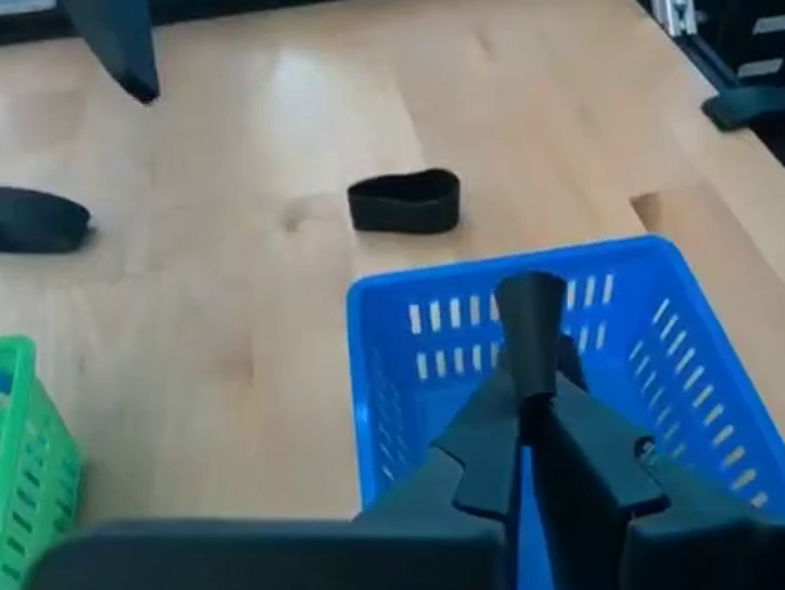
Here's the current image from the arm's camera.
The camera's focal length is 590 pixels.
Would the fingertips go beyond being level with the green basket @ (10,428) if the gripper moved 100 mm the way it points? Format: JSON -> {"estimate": true}
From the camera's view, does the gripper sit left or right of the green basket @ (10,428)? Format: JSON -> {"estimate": "right"}
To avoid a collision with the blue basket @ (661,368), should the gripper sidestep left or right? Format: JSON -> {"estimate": "left"}
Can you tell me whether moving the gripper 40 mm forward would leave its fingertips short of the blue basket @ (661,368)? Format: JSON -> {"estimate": true}
